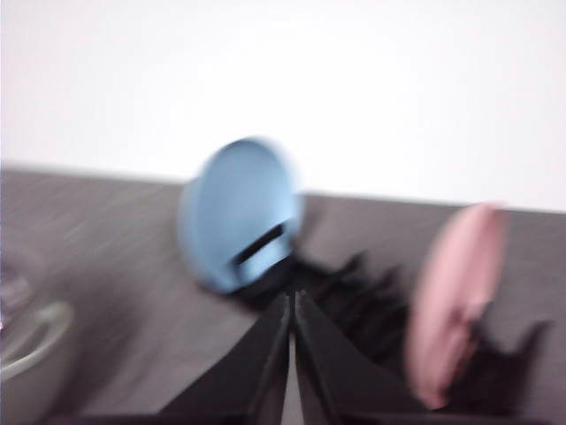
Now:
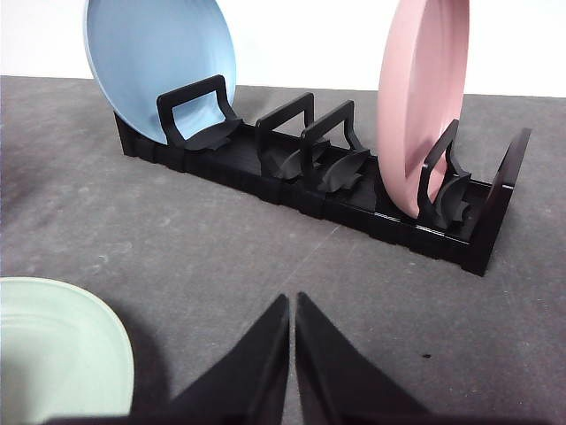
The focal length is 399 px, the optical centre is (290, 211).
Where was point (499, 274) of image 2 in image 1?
out of view
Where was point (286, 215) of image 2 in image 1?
hidden
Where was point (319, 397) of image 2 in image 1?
on the gripper
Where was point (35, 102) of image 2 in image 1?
[125, 214]
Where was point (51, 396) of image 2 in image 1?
out of view
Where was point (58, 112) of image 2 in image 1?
[145, 228]
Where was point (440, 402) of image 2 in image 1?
out of view
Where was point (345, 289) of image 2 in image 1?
out of view
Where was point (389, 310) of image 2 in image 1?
out of view
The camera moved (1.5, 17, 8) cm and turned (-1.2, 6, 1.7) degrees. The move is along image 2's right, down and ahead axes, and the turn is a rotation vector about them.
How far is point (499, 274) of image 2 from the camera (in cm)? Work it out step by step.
Same point in image 1: out of view, so can't triangulate
Depth ≈ 30.9 cm
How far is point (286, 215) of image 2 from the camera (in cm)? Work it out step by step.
Same point in image 1: hidden, so can't triangulate
Depth ≈ 37.1 cm
